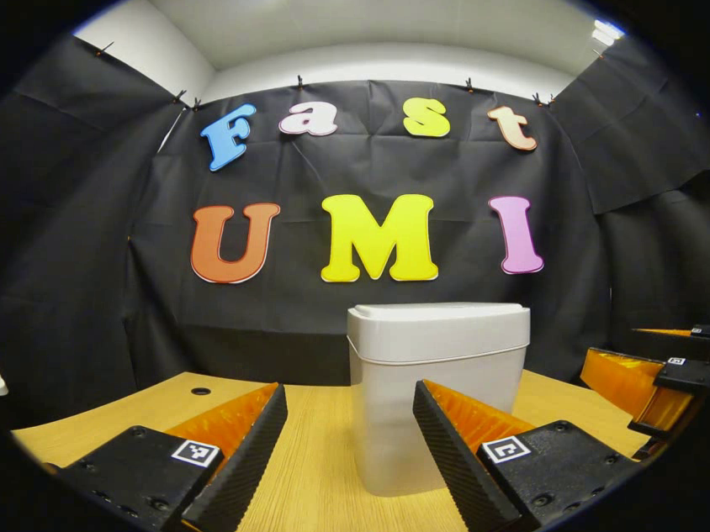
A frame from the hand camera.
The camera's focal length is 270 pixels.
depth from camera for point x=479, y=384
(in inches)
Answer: Approximately 8.6 inches.
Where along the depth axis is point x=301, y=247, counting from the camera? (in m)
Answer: Somewhere near 0.759 meters.
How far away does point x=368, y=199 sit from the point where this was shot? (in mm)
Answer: Somewhere near 804 millimeters.
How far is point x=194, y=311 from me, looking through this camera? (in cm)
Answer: About 69.2 centimeters.
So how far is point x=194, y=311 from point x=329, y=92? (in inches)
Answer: The distance is about 41.3 inches.
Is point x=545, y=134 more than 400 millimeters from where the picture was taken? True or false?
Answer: True
